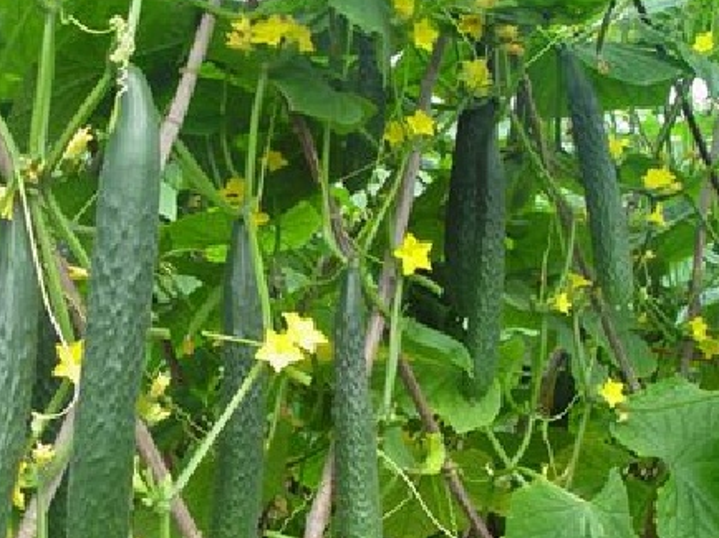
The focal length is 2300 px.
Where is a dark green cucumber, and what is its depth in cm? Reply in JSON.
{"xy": [116, 350], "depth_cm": 131.1}
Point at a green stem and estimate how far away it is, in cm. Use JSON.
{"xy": [43, 90], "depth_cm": 142.2}
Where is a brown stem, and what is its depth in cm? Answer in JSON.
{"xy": [699, 257], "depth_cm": 221.6}
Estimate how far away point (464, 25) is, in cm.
186.0
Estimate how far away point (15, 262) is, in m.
1.366
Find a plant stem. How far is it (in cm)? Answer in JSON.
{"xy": [214, 431], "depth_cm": 149.4}
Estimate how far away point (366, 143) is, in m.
1.919
